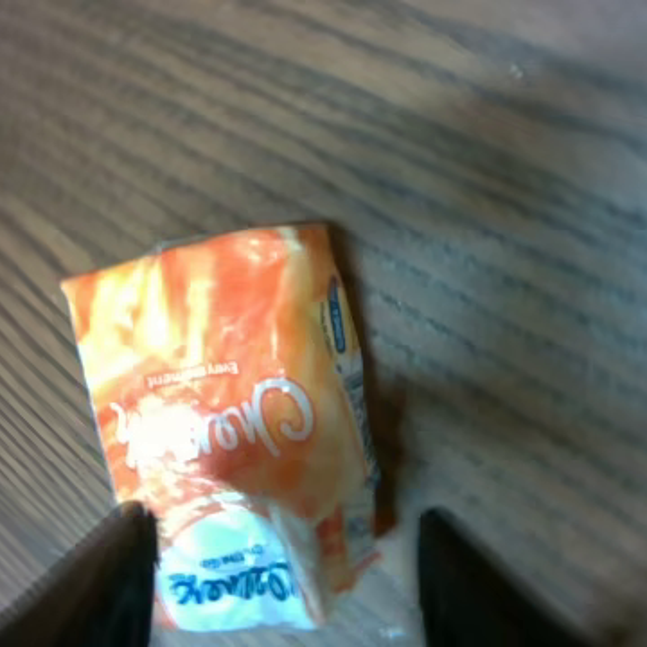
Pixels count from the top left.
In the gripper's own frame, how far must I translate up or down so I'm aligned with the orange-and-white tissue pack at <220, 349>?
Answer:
up: 25 mm
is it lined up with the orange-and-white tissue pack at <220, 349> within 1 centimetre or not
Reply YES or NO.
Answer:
NO
